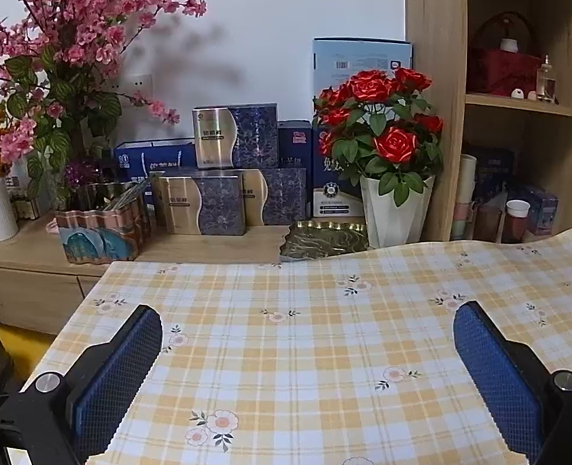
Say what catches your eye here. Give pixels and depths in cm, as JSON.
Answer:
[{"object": "table", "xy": [295, 340], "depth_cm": 54.9}]

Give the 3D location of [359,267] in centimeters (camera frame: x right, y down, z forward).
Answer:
(15.0, 7.3, 74.0)

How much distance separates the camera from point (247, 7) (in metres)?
0.897

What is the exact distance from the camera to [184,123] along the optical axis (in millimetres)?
1047

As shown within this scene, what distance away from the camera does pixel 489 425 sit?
0.361 meters

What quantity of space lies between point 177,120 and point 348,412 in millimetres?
809

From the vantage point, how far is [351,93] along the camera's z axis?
27.64 inches

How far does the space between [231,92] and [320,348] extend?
0.782 meters

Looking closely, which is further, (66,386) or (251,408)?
(251,408)

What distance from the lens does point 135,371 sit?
93 millimetres

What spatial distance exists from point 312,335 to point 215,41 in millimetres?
849

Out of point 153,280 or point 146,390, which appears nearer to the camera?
point 146,390

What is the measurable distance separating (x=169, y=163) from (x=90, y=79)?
1.132 ft

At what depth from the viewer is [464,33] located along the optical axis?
1.891ft

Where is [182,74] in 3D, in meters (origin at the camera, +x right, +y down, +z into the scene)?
(-0.317, -0.466, 0.984)

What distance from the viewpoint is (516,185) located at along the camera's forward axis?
957 millimetres

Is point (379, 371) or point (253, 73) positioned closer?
point (379, 371)

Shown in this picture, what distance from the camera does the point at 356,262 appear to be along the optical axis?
2.500 feet
